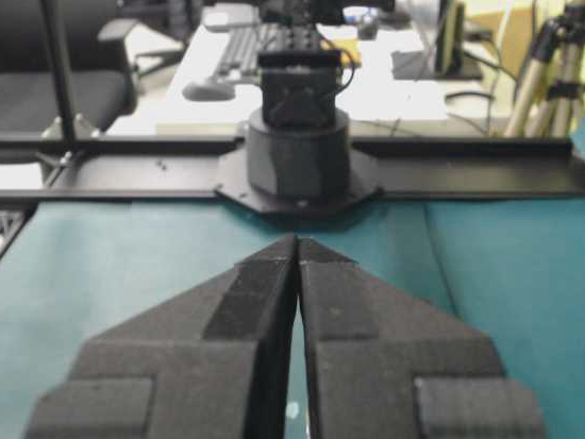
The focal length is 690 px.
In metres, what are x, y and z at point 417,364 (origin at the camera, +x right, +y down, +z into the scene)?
(0.015, 0.018, 0.083)

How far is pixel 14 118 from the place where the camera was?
1596 millimetres

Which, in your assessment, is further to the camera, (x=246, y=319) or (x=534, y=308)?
(x=534, y=308)

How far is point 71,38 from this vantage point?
5.659 feet

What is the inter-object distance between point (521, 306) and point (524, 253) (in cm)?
9.5

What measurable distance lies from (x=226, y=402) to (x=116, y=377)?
0.044ft

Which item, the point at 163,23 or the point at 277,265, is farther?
the point at 163,23

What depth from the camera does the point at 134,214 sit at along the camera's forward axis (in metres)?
0.78

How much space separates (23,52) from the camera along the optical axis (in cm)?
185.3

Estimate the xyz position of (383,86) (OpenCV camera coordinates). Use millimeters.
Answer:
(158, -231, 1201)

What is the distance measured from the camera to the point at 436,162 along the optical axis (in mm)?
906

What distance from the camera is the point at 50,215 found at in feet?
2.54

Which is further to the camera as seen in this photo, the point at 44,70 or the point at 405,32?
the point at 44,70

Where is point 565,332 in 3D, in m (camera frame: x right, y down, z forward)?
(0.241, 0.100, 0.604)

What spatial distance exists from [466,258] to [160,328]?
0.64m

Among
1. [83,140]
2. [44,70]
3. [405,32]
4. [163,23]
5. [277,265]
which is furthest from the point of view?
[163,23]

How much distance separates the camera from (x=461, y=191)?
2.696 ft

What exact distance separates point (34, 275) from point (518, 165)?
1.975 feet

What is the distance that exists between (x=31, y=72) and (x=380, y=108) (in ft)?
3.79

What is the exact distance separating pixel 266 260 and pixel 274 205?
63.2 centimetres

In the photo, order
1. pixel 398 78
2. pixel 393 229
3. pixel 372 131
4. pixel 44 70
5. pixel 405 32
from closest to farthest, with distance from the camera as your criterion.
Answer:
pixel 393 229, pixel 372 131, pixel 398 78, pixel 405 32, pixel 44 70

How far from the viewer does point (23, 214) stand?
0.77 m

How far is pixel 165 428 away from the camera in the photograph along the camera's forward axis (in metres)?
0.08
